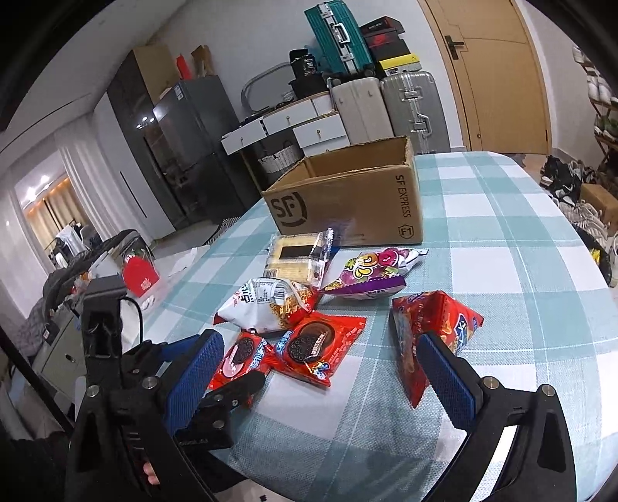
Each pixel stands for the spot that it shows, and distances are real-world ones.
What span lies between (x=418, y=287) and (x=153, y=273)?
1026mm

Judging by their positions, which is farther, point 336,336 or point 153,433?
point 336,336

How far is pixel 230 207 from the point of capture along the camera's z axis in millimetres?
2399

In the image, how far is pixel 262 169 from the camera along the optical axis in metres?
2.164

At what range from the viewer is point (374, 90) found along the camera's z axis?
1.295 m

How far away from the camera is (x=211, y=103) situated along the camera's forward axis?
70.73 inches

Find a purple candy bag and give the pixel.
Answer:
(375, 270)

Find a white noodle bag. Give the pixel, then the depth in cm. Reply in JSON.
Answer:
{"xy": [270, 303], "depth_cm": 23.6}

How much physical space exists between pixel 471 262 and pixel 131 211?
4264 millimetres

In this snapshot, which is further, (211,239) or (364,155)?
(211,239)

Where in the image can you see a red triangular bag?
[429,328]

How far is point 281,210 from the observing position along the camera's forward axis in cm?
36.2

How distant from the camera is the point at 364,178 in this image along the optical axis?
0.278 metres

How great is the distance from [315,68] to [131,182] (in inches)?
120.78

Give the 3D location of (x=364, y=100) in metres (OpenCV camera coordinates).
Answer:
(0.324, -1.203, 1.370)

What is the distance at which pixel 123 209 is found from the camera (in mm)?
2729

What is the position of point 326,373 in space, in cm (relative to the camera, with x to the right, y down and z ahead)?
(0.6, 9.7, 20.4)

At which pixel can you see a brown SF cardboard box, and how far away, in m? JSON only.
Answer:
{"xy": [348, 205], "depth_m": 0.313}

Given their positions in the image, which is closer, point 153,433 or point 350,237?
point 153,433

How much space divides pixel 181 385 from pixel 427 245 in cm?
32.4

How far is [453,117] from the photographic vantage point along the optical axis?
160.5cm
